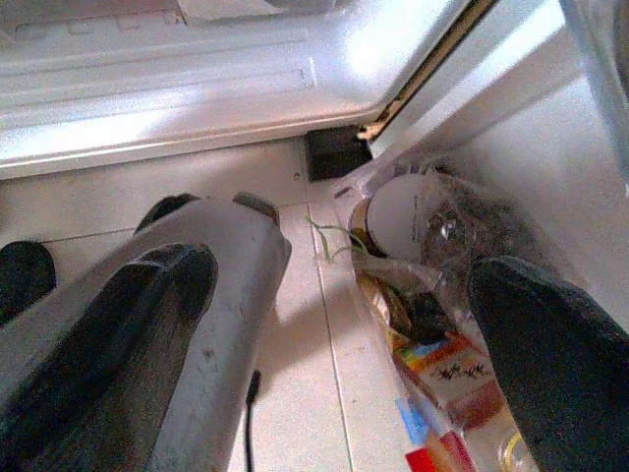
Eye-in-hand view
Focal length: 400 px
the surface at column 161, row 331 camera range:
7.5 centimeters
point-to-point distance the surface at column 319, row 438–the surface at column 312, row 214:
30.6 centimeters
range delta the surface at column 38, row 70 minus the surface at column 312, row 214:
-14.3 centimeters
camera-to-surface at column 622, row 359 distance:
6.1 centimeters
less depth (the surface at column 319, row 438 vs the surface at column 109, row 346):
the surface at column 109, row 346
